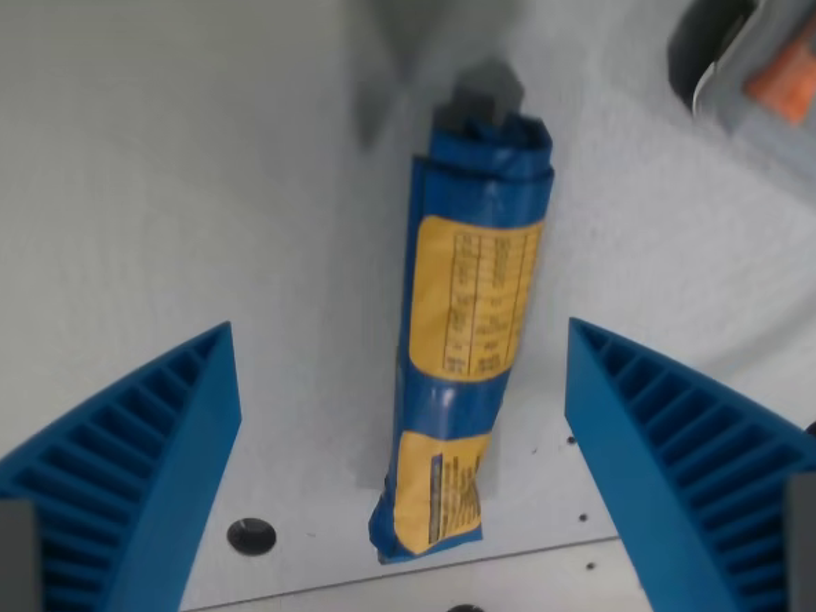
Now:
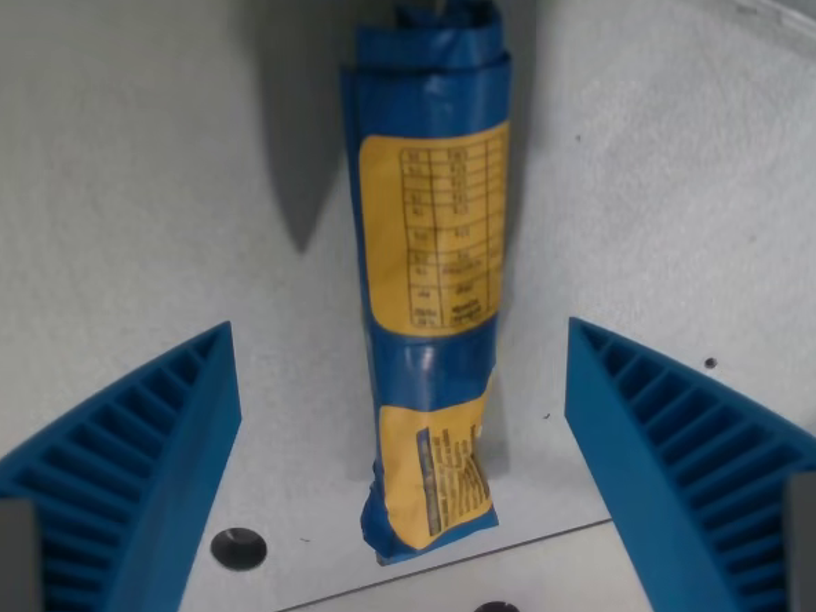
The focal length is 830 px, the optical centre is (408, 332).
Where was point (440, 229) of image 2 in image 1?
[479, 298]
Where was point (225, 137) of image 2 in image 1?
[303, 194]
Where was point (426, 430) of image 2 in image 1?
[440, 456]
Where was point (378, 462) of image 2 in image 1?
[391, 477]
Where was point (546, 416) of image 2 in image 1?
[534, 451]
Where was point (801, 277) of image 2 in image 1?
[758, 362]
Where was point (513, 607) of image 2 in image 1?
[480, 610]
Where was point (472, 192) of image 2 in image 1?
[509, 272]
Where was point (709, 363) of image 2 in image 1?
hidden
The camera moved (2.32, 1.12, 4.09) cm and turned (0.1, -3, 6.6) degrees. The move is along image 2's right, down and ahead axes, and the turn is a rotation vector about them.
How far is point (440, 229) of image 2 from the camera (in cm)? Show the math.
Match in image 1: (479, 298)
Lens distortion: small
With the camera's turn undone = (479, 298) rotated by (-0.1, 3, -6.6) degrees = (519, 289)
Disparity in x = 519 - 440 = 79 px
Pixels from centre = 519 - 408 = 111 px
Depth = (focal length × move right - pixels from centre × move ahead) / disparity = (830 × 2.32 - 111 × 4.09) / 79 = (1925.6 - 453.99) / 79 = 1471.61 / 79 = 18.6 cm
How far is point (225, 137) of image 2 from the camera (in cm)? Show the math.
Match in image 1: (303, 194)
Lens distortion: small
With the camera's turn undone = (303, 194) rotated by (-0.1, 3, -6.6) degrees = (332, 207)
Disparity in x = 332 - 225 = 107 px
Pixels from centre = 332 - 408 = -76 px
Depth = (focal length × move right - pixels from centre × move ahead) / disparity = (830 × 2.32 - (-76) × 4.09) / 107 = (1925.6 - (-310.84)) / 107 = 2236.44 / 107 = 20.9 cm
